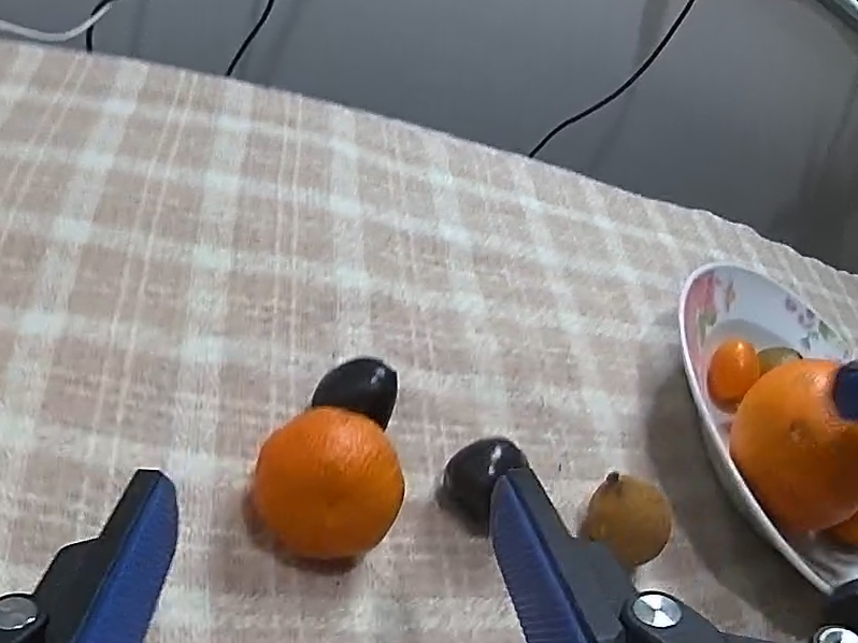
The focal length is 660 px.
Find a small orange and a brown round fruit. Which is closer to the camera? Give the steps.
Small orange: at (328, 496), depth: about 14.6 cm
Brown round fruit: at (627, 516), depth: about 17.8 cm
Depths: 14.6 < 17.8
Closer to the camera: small orange
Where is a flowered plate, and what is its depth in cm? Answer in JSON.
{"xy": [758, 298], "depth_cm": 28.2}
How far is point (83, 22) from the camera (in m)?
0.412
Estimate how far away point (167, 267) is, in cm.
20.8
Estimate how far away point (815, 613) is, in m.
0.194
